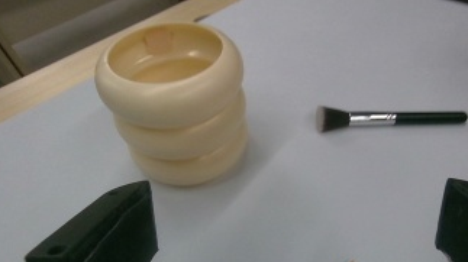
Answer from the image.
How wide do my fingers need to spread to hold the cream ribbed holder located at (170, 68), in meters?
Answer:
0.097
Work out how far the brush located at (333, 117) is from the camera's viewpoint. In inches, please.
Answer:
11.6
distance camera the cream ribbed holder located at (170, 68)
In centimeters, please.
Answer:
25.9
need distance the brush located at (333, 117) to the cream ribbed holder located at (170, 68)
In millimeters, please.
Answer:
151
